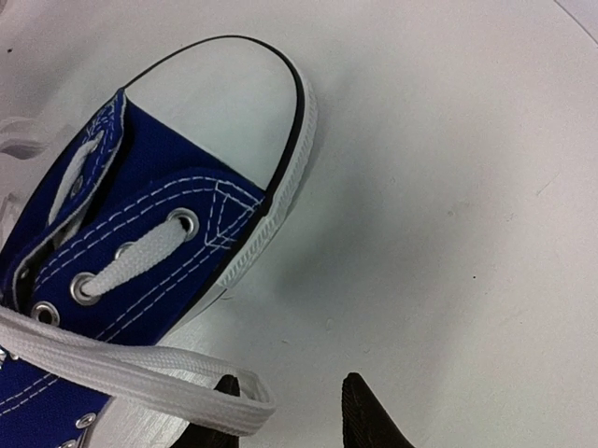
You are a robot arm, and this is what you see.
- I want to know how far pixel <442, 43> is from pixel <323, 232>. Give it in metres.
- Around 0.139 metres.
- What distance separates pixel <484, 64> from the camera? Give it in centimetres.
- Roughly 15.9 centimetres from the viewpoint.
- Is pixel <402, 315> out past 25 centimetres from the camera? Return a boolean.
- False
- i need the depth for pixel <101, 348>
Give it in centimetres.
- 7.0 centimetres from the camera.
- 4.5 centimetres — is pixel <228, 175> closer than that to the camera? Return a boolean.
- False
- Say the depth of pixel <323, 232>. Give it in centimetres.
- 13.3 centimetres or so.
